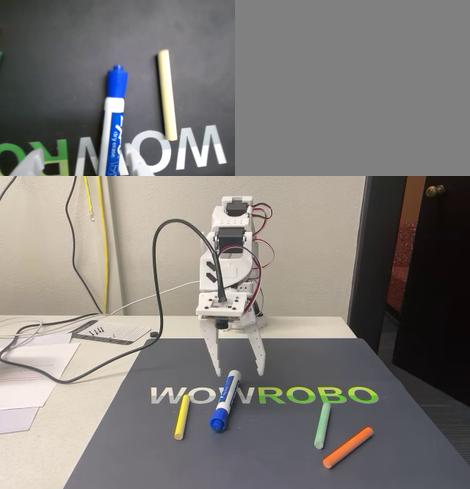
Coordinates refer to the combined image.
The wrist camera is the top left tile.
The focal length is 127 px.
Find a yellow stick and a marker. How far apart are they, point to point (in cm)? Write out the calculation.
Yellow stick: pixel (167, 95), depth ≈ 11.2 cm
Marker: pixel (113, 128), depth ≈ 10.2 cm
Offset in the image plane ≈ 5.4 cm
Depth offset = 11.2 - 10.2 = 1.0 cm
Straight-line distance = √(offset in the image plane² + depth offset²) = √(5.4² + 1.0²) = 5.5 cm
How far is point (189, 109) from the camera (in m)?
0.120
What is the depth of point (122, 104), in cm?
10.5
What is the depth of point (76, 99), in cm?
11.9
